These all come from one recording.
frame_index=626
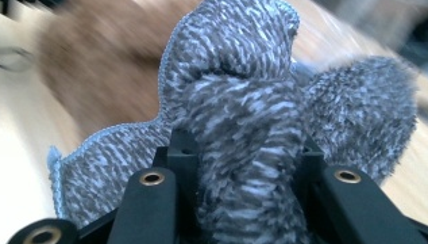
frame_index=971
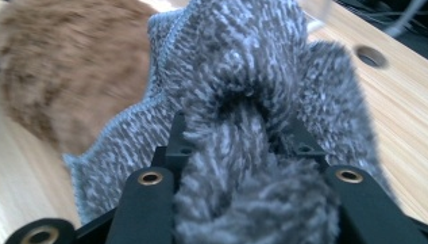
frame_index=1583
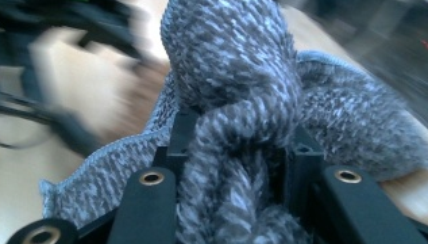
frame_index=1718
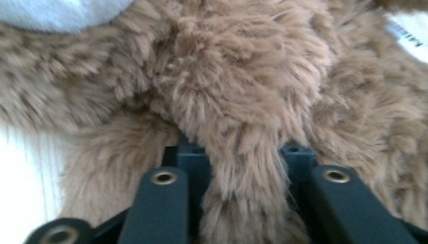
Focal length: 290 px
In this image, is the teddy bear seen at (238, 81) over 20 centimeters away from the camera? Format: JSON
{"answer": false}

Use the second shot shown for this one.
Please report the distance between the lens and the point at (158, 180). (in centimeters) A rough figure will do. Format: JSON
{"answer_cm": 7}

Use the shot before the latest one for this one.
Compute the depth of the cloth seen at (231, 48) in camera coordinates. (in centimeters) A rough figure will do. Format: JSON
{"answer_cm": 9}

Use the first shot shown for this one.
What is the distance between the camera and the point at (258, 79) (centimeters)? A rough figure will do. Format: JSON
{"answer_cm": 9}

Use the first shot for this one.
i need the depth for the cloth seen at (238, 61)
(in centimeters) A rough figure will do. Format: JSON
{"answer_cm": 9}

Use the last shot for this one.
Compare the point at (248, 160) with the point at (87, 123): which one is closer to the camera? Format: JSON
{"answer": "point at (248, 160)"}

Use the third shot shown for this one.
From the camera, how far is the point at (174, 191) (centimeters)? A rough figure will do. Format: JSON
{"answer_cm": 7}

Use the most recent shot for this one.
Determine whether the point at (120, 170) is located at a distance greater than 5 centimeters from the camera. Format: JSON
{"answer": true}

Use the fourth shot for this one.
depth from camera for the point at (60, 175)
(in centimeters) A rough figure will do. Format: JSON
{"answer_cm": 11}

